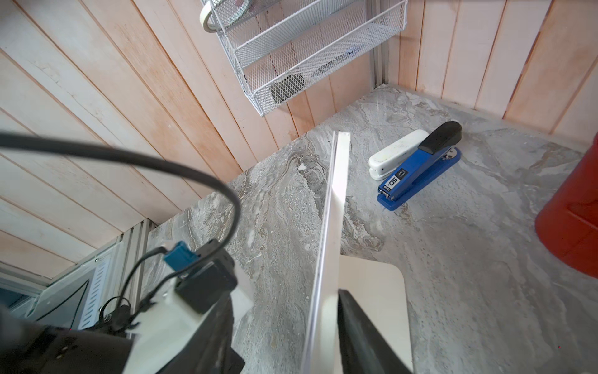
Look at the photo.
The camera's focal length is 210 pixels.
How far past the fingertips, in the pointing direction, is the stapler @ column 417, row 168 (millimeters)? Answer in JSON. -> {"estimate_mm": 226}
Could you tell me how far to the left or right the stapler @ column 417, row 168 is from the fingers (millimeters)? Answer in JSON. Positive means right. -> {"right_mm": 191}
